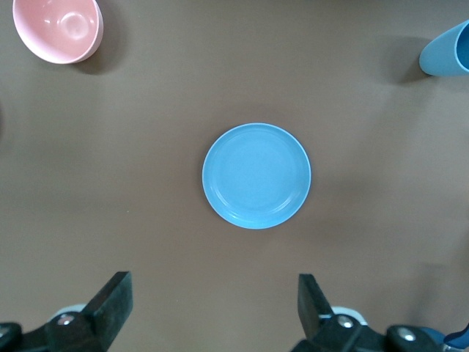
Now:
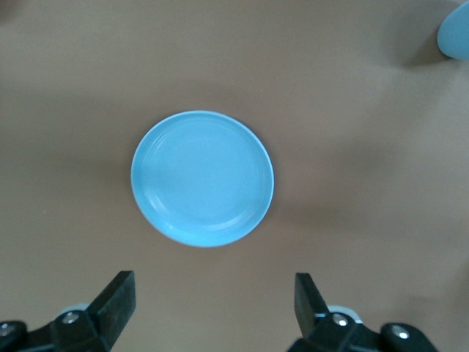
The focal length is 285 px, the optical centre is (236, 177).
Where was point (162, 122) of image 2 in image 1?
[227, 132]
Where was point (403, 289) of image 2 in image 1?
[418, 257]
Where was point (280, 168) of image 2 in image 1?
[313, 163]
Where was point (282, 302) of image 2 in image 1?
[320, 275]
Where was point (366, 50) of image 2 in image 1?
[370, 73]
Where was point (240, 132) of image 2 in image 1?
[284, 137]
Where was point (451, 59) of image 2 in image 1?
[431, 76]
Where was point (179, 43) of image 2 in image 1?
[237, 77]
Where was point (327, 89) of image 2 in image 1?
[344, 103]
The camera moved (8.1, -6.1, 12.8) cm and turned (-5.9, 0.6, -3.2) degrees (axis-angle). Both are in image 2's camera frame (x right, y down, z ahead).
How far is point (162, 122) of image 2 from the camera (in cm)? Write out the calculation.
In image 1: (227, 132)
Lens distortion: small
Without the rotation = (227, 132) rotated by (5.9, -0.6, 3.2) degrees = (227, 101)
Disparity in x = 227 - 162 = 65 px
Pixels from centre = 227 - 236 = -9 px
Depth = (focal length * move right - pixels from centre * move ahead) / disparity = (285 * 8.1 - (-9) * 12.8) / 65 = (2308.5 - (-115.2)) / 65 = 2423.7 / 65 = 37.3 cm
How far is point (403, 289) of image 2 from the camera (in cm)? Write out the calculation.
In image 1: (418, 257)
Lens distortion: small
Without the rotation = (418, 257) rotated by (5.9, -0.6, 3.2) degrees = (406, 235)
Disparity in y = 235 - 289 = -54 px
Pixels from centre = 235 - 177 = 58 px
Depth = (focal length * move down - pixels from centre * move ahead) / disparity = (285 * (-6.1) - 58 * 12.8) / (-54) = (-1738.5 - 742.4) / (-54) = -2480.9 / (-54) = 45.9 cm
